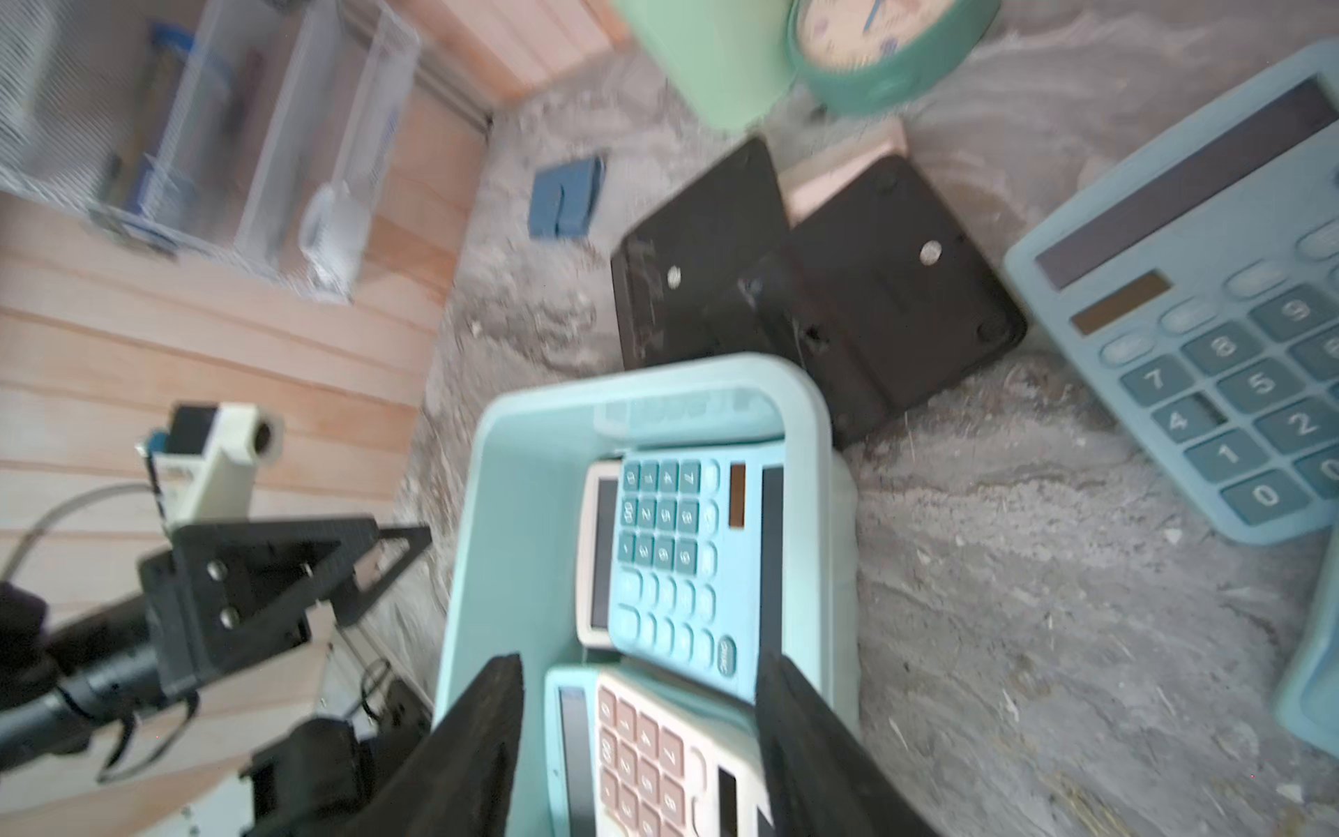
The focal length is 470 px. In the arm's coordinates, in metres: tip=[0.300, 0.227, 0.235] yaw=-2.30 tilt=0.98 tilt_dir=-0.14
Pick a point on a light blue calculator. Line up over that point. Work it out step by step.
Light blue calculator: at (1178, 274)
Where the gripper would land: (799, 639)
Error right in the image ~ 0.131 m
Error up in the image ~ 0.133 m
Image right, in the arm's axes = (cos(yaw), sin(yaw)) = (cos(-2.30), sin(-2.30)) = (-0.666, -0.746)
Image up, in the arm's axes = (-sin(yaw), cos(yaw)) = (0.746, -0.666)
Move = error right * image right + error up * image up = 0.131 * (-0.666, -0.746) + 0.133 * (0.746, -0.666) = (0.012, -0.186) m
Goal = tip + move = (0.300, 0.227) + (0.012, -0.186) = (0.312, 0.041) m
Distance to move = sqrt(0.012**2 + (-0.186)**2) = 0.186 m
Already lined up (within 0.02 m)? 0.186 >= 0.02, so no
